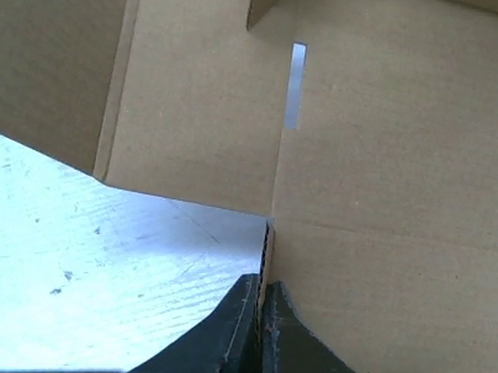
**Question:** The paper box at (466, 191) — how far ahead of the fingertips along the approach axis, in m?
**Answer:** ~0.048 m

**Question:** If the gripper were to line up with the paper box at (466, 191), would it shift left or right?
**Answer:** right

